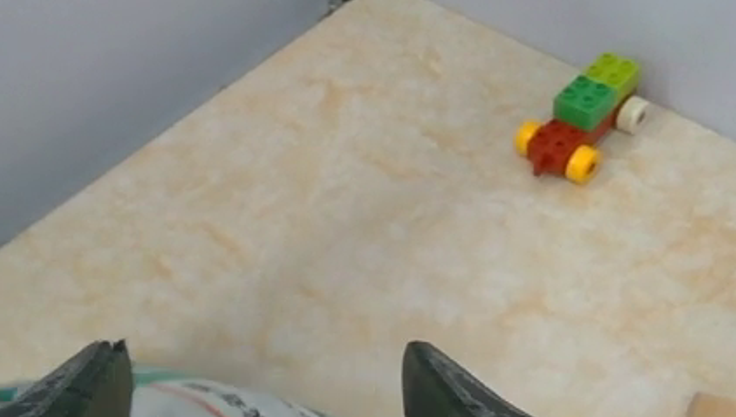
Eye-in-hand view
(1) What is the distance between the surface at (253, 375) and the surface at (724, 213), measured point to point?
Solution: roughly 34.9 cm
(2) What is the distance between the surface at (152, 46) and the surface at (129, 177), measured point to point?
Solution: roughly 13.7 cm
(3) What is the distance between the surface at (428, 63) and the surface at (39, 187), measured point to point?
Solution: roughly 38.6 cm
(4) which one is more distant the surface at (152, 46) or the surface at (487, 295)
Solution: The surface at (152, 46) is more distant.
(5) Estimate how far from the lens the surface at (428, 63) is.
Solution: Close to 70.8 cm.
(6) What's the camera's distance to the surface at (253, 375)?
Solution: Around 51.9 cm.
